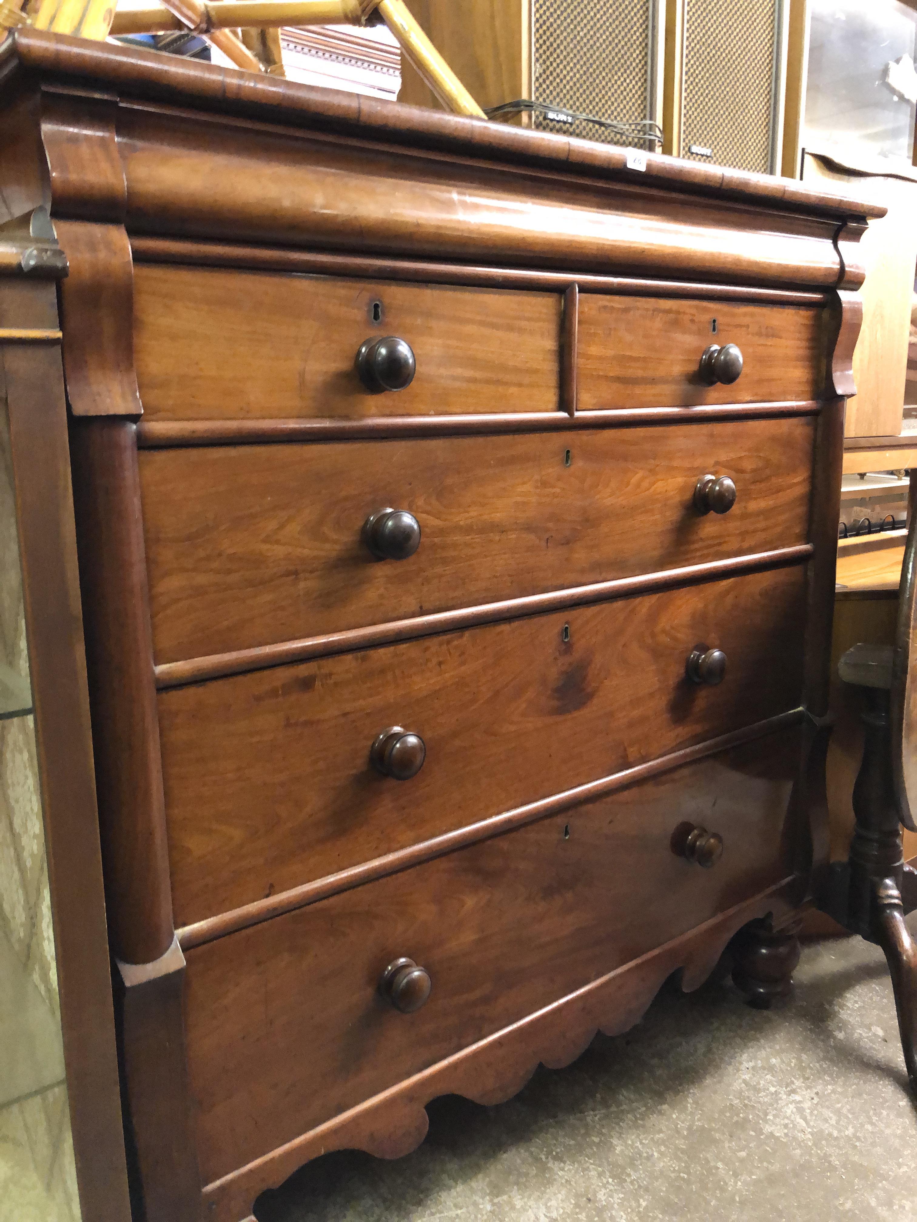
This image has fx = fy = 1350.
1. Estimate the actual length of the carved side scroll bracket @ <98, 319>. (Unit: metres) Tell me briefly.
Approximately 0.20 m.
2. What's the actual width across the bun foot in metres? Answer in a sentence.
It measures about 0.11 m.
3. Quick check: width of the carved side scroll bracket @ <98, 319> in metres? Tell me briefly.
Probably around 0.07 m.
